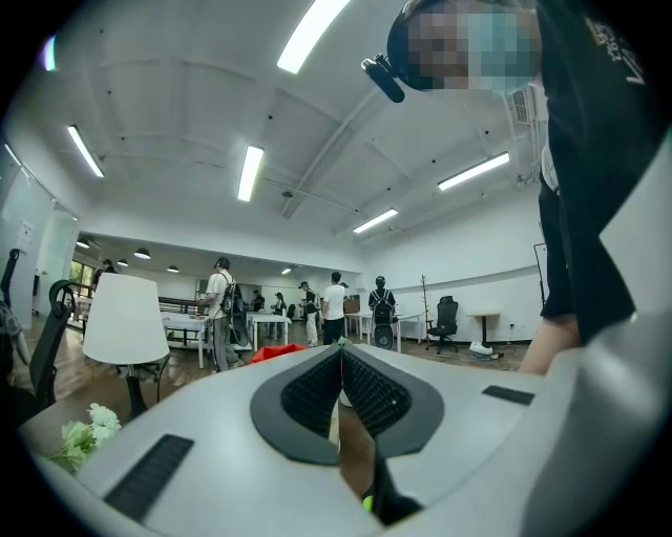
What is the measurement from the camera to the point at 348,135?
2049 mm

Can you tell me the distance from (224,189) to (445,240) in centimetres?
532.7

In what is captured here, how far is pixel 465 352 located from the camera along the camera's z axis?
2.31 metres

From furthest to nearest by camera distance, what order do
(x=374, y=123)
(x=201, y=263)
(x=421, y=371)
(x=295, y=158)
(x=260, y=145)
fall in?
(x=201, y=263) > (x=295, y=158) > (x=260, y=145) > (x=374, y=123) > (x=421, y=371)

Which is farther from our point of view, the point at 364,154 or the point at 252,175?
the point at 364,154

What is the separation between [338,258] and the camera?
4791 mm

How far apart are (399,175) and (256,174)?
2.62 meters

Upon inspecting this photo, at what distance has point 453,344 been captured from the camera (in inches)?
111.03

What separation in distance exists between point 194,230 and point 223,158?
1675 mm

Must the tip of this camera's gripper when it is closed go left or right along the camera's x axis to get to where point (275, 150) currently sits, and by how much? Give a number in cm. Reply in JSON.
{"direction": "left", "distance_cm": 109.1}

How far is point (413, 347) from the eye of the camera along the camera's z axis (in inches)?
125.07

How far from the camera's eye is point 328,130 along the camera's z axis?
2027 mm

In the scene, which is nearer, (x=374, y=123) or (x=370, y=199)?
(x=374, y=123)

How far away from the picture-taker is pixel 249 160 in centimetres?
167.8

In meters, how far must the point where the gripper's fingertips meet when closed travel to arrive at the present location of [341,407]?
0.49

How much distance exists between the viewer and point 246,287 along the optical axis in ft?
15.46

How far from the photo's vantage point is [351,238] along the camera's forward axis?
5.13m

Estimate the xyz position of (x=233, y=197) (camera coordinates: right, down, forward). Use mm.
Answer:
(-2461, -1631, 3195)

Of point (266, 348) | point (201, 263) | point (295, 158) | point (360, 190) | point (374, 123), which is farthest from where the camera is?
point (201, 263)

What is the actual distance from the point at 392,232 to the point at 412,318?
2.52 metres

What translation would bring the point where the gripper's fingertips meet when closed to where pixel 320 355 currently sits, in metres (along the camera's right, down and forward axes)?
(-0.019, 0.004, -0.017)

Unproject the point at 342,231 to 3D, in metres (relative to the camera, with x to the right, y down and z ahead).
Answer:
(0.154, -1.018, 4.519)

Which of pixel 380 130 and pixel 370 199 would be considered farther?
pixel 370 199

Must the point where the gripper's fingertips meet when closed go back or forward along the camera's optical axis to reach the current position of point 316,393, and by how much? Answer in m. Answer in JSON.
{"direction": "back", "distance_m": 0.037}

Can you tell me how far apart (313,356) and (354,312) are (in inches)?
196.18

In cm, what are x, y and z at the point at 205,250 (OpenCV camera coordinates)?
(-291.7, -35.7, 289.8)

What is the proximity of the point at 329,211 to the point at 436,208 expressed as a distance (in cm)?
266.6
